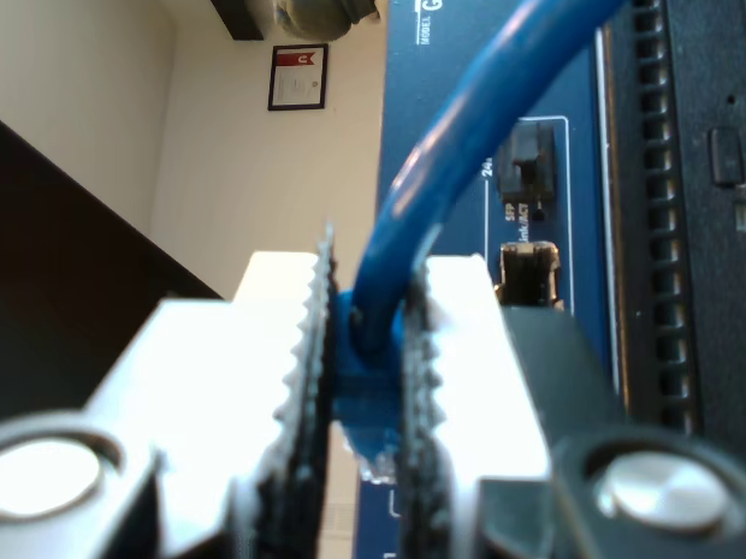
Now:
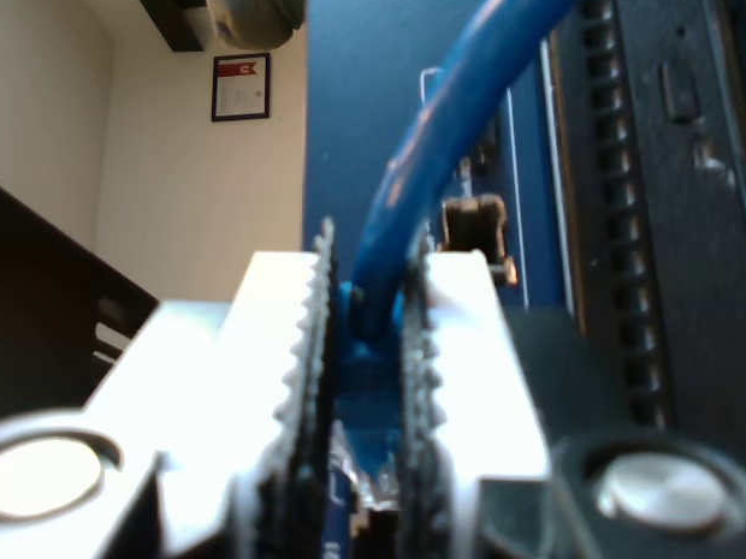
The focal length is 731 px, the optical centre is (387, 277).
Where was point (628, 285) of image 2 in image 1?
[669, 337]
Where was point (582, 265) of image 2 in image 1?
[627, 315]
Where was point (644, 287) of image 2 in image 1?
[683, 340]
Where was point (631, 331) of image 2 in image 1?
[669, 381]
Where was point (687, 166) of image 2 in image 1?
[729, 228]
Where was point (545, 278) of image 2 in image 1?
[592, 322]
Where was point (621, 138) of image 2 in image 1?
[669, 198]
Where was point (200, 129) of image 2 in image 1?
[256, 118]
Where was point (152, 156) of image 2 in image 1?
[209, 143]
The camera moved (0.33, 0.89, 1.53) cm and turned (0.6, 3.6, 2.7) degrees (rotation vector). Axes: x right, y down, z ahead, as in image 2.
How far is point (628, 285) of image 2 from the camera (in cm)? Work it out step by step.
In image 1: (669, 337)
Lens distortion: small
With the camera's turn undone = (669, 337) rotated by (-0.6, -3.6, -2.7) degrees = (620, 331)
Shift in y = 331 − 285 = 46 px
Pixels from centre = 331 − 277 = 54 px
Depth = (focal length × move down − pixels from centre × move ahead) / shift = (731 × 0.89 − 54 × 1.53) / 46 = (650.59 − 82.62) / 46 = 567.97 / 46 = 12.3 cm
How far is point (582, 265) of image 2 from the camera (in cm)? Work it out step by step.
In image 1: (627, 315)
Lens distortion: small
With the camera's turn undone = (627, 315) rotated by (-0.6, -3.6, -2.7) degrees = (579, 312)
Shift in y = 312 − 265 = 47 px
Pixels from centre = 312 − 277 = 35 px
Depth = (focal length × move down − pixels from centre × move ahead) / shift = (731 × 0.89 − 35 × 1.53) / 47 = (650.59 − 53.55) / 47 = 597.04 / 47 = 12.7 cm
